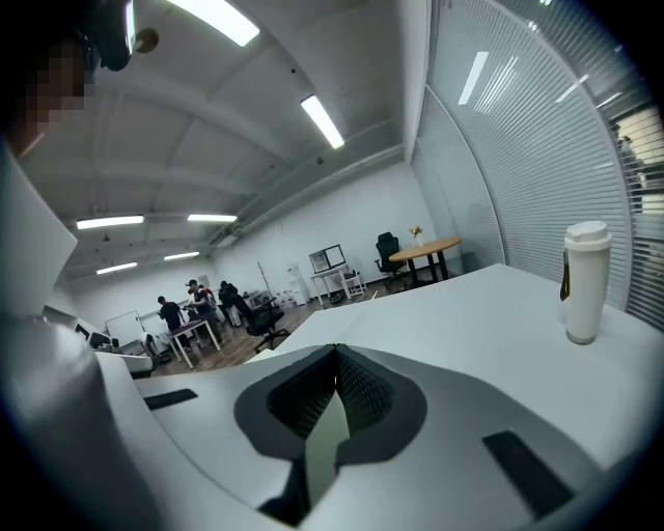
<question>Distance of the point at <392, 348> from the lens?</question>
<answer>37 cm</answer>
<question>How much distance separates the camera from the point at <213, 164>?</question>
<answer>233 cm</answer>
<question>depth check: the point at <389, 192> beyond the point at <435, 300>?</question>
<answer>Yep</answer>
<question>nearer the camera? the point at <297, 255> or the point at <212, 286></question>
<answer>The point at <297, 255></answer>
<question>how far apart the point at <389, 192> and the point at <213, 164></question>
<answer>377 cm</answer>
